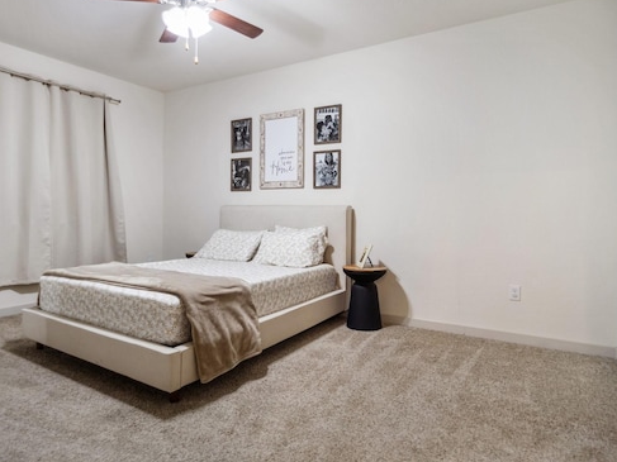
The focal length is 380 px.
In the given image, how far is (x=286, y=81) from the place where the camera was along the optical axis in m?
4.01

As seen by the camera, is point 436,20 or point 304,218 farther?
point 304,218

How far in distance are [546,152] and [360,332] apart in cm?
201

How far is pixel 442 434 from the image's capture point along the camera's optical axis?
66.6 inches

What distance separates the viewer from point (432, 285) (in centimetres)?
328

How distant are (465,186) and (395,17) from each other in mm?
1463

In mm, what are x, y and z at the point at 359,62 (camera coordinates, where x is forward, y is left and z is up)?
(3587, -479, 1598)

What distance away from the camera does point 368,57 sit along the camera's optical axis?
355cm

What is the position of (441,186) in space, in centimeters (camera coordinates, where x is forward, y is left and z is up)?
(323, -113, 38)

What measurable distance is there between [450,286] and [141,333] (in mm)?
2411

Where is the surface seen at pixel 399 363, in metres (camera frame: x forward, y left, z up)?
(2.50, -0.61, -0.88)

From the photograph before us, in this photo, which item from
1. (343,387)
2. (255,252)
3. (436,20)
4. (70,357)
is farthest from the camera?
(255,252)

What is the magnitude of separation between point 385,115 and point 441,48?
2.27ft

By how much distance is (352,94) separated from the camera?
143 inches

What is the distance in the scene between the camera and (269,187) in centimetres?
415

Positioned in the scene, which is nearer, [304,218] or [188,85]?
[304,218]

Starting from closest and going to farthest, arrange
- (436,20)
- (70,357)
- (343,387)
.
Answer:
1. (343,387)
2. (70,357)
3. (436,20)

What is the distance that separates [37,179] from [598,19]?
487 cm

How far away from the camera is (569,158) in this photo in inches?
109

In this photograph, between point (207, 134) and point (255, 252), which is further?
point (207, 134)

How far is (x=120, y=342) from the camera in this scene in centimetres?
207

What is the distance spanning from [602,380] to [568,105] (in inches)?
74.0

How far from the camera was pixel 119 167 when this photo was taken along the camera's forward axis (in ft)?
14.7
